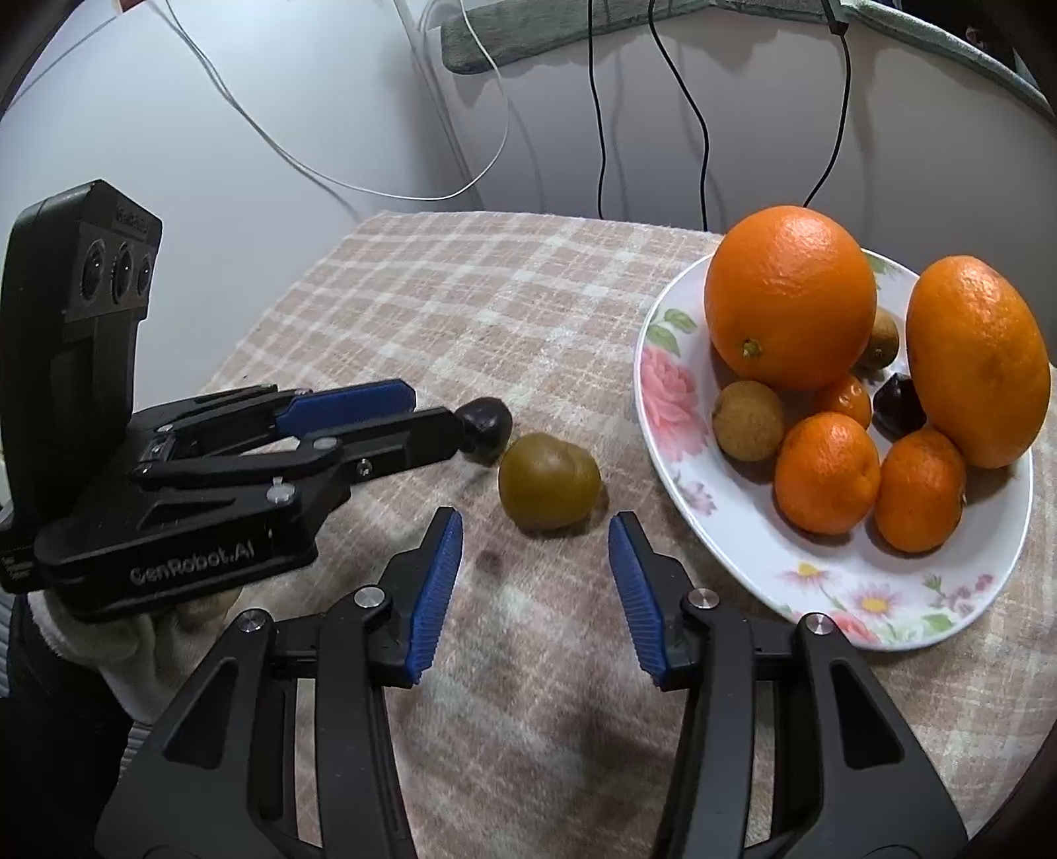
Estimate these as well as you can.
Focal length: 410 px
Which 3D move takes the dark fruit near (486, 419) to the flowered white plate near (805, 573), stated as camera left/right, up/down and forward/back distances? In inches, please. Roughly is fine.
4 inches to the right, 2 inches down, 3 inches back
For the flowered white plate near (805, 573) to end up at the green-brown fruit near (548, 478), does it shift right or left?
left
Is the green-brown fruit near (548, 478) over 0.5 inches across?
yes
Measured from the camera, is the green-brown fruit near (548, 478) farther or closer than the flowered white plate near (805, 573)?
farther
